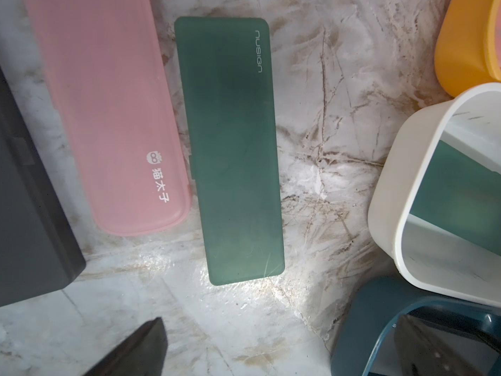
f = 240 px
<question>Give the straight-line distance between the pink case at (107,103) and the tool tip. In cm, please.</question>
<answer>18.3</answer>
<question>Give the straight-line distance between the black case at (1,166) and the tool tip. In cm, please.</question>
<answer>20.8</answer>
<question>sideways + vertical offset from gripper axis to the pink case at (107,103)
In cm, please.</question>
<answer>left 12.4, up 6.6</answer>
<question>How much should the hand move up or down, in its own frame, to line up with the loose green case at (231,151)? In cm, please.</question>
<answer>up 3.2</answer>
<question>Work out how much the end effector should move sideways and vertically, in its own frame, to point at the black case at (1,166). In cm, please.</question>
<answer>left 18.6, up 3.3</answer>
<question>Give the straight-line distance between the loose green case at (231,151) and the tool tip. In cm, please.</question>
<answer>13.0</answer>
